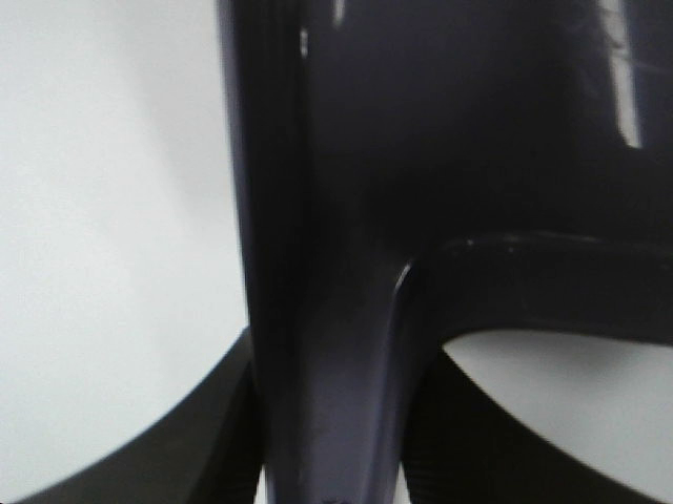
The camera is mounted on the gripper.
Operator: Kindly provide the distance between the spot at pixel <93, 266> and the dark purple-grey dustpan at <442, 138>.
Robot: 118 mm
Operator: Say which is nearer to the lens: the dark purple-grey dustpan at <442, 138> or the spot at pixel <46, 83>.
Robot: the dark purple-grey dustpan at <442, 138>
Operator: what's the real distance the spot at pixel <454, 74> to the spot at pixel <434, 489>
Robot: 75 mm
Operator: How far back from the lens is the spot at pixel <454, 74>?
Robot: 100 mm
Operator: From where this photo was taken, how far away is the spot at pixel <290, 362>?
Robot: 122 mm
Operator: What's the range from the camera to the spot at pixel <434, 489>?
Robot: 87 mm
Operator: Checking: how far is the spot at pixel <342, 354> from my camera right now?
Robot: 121 mm
